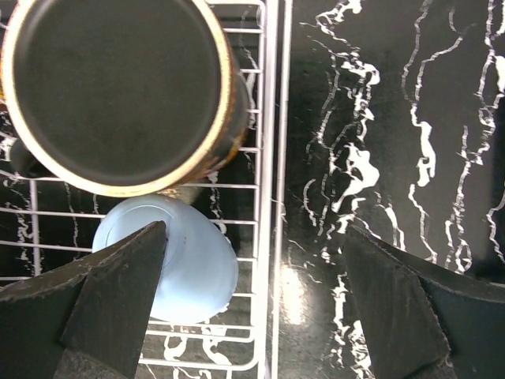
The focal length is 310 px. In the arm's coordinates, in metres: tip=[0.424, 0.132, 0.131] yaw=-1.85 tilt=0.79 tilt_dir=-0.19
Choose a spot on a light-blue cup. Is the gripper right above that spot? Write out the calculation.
Light-blue cup: at (200, 244)
Where the gripper would land: (266, 202)
Offset right in the image ≈ -0.033 m
Offset up in the image ≈ -0.013 m
Image right, in the arm's axes = (cos(yaw), sin(yaw)) = (cos(-1.85), sin(-1.85)) = (-0.276, -0.961)
Image up, in the arm's axes = (-sin(yaw), cos(yaw)) = (0.961, -0.276)
Move = offset right * image right + offset up * image up = -0.033 * (-0.276, -0.961) + (-0.013) * (0.961, -0.276) = (-0.003, 0.035) m
Goal = tip + move = (0.424, 0.132) + (-0.003, 0.035) = (0.421, 0.167) m
Length of the move = sqrt((-0.003)^2 + 0.035^2) = 0.035 m
Lined up (within 0.02 m)? 0.035 >= 0.02, so no
